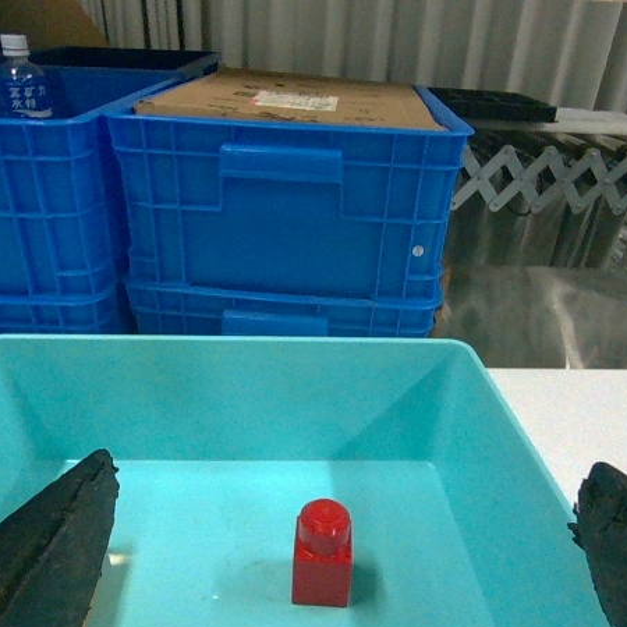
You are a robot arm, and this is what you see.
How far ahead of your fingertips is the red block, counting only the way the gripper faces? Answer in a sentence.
The approach depth from the fingertips to the red block is about 116 millimeters.
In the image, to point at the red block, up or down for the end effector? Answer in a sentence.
Going by the hand-eye camera, the hand must shift toward the red block down.
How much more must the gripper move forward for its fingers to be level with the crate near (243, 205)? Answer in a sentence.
Looking down the gripper's axis, the fingertips are behind the crate near (243, 205) by 420 millimeters.
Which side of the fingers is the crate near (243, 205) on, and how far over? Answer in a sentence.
To line the gripper up with the crate near (243, 205), it needs to move 63 millimeters left.
